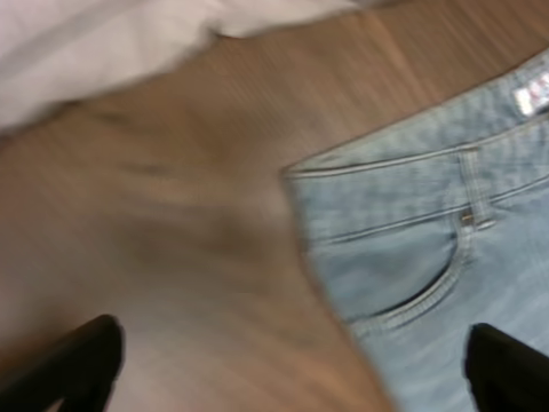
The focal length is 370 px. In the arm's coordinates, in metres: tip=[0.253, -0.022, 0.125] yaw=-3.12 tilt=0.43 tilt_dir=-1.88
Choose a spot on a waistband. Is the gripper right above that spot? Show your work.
Waistband: pixel (382, 182)
Going straight down, the gripper lands at: (262, 249)
Error right in the picture ≈ 0.075 m
Error up in the picture ≈ 0.042 m
Picture right, in the arm's axes = (cos(yaw), sin(yaw)) = (cos(-3.12), sin(-3.12)) = (-1.000, -0.022)
Picture up, in the arm's axes = (-sin(yaw), cos(yaw)) = (0.022, -1.000)
Move = error right · picture right + error up · picture up = 0.075 · (-1.000, -0.022) + 0.042 · (0.022, -1.000) = (-0.074, -0.044) m
New position = tip + move = (0.253, -0.022) + (-0.074, -0.044) = (0.179, -0.066) m
Length of the move = √((-0.074)² + (-0.044)²) = 0.086 m
Lined up (within 0.02 m)? 0.086 ≥ 0.02, so no
